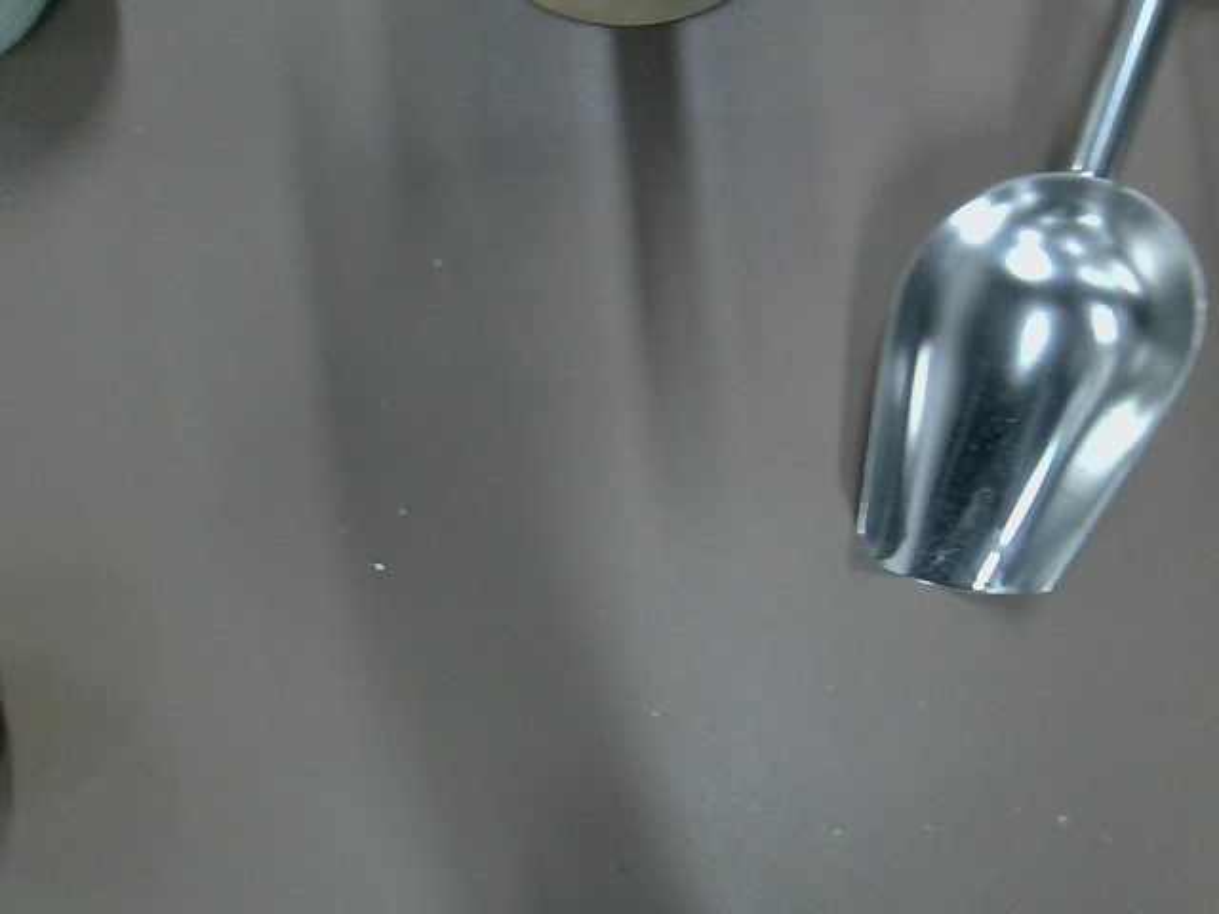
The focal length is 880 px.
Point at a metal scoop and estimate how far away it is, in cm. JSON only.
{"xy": [1042, 341], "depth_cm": 29.0}
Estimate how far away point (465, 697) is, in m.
0.340
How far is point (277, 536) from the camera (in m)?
0.340
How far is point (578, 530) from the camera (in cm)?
33.4
